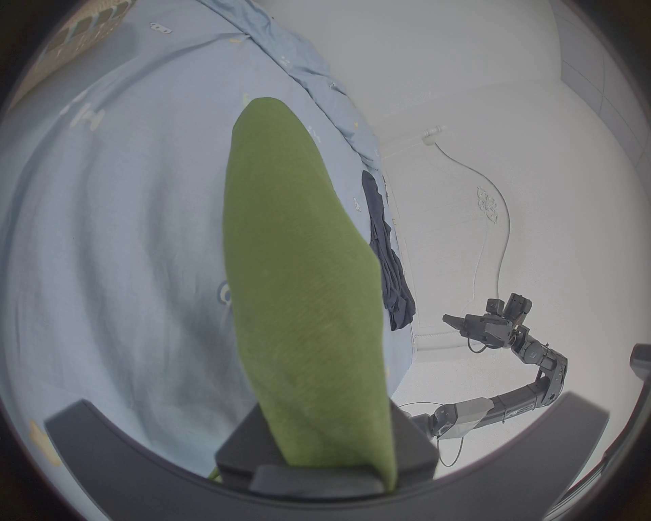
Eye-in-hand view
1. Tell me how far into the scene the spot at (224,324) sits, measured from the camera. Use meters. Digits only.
0.133
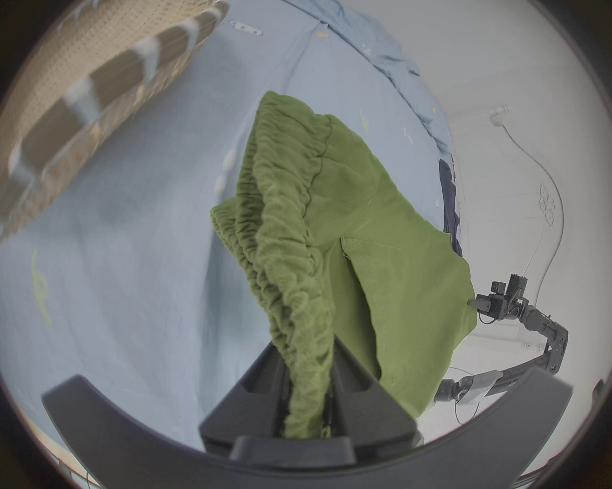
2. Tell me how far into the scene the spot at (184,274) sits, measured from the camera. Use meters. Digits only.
0.089
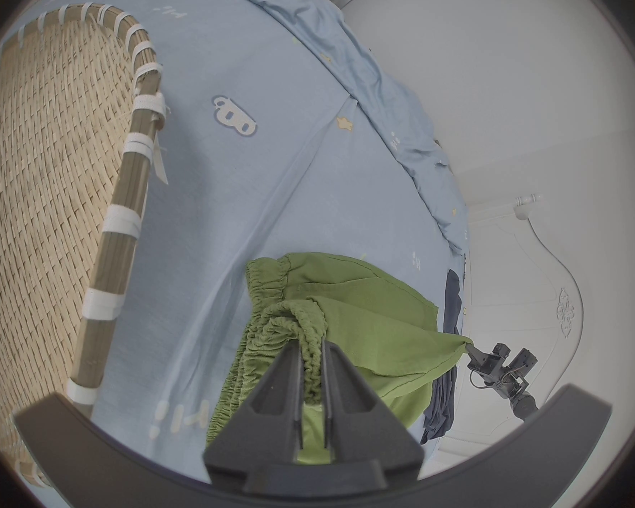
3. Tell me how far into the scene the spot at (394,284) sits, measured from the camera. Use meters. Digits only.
0.263
